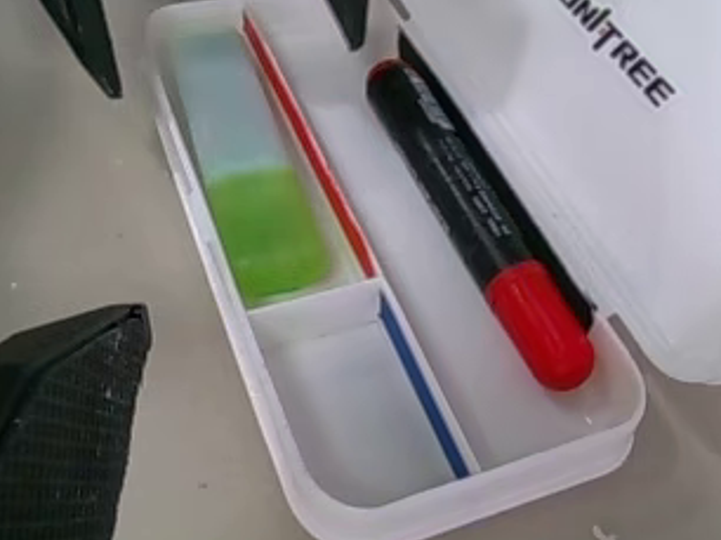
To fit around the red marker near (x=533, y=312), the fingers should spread 1.7 cm.
